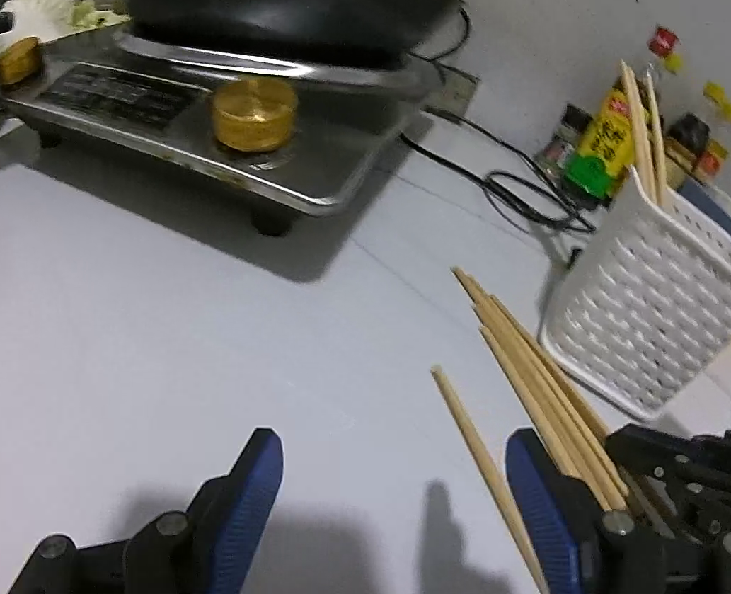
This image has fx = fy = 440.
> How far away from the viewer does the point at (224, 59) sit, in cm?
24.5
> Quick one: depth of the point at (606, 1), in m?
0.427
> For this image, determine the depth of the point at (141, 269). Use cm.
21.5
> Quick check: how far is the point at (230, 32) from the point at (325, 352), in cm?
21.5
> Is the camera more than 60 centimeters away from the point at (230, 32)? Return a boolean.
False
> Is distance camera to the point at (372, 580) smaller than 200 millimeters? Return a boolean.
True
